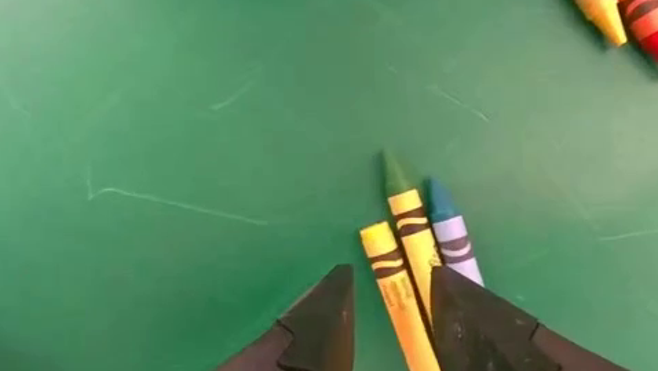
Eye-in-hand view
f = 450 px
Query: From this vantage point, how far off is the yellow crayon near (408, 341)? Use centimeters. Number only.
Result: 11.9
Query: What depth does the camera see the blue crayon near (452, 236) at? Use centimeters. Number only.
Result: 11.8
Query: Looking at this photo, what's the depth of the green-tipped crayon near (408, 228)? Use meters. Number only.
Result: 0.120
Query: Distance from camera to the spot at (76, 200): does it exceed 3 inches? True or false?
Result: True.
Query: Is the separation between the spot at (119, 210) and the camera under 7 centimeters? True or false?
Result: False.
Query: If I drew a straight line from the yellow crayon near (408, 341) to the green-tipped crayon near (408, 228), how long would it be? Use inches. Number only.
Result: 1.2
